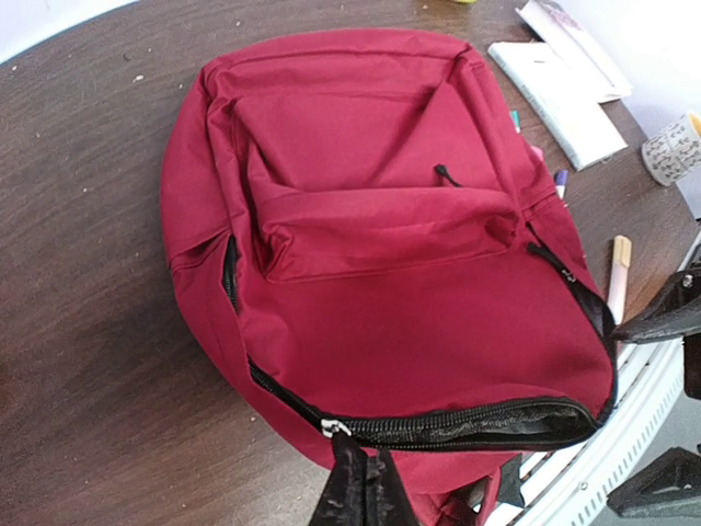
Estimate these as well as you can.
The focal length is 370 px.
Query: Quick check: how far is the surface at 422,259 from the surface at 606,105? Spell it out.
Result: twenty-one inches
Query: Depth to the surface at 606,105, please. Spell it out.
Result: twenty inches
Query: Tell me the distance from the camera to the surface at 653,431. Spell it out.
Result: thirteen inches
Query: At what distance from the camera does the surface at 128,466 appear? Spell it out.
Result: nine inches
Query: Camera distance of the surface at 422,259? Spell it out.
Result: eleven inches
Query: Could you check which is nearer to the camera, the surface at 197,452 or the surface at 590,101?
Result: the surface at 197,452
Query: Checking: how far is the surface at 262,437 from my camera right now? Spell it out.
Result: ten inches
